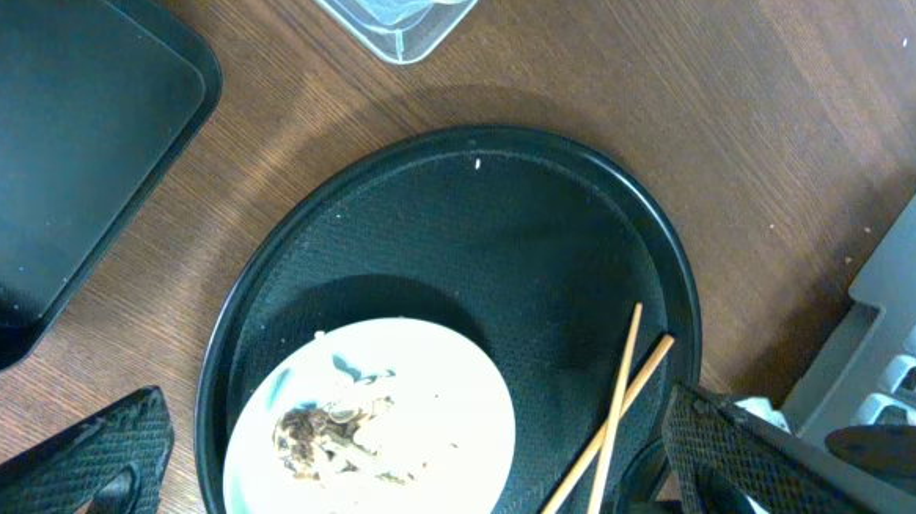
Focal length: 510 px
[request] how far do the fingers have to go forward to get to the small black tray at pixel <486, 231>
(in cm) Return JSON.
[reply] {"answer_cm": 23.7}
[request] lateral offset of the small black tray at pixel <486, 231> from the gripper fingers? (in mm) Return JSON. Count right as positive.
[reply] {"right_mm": 41}
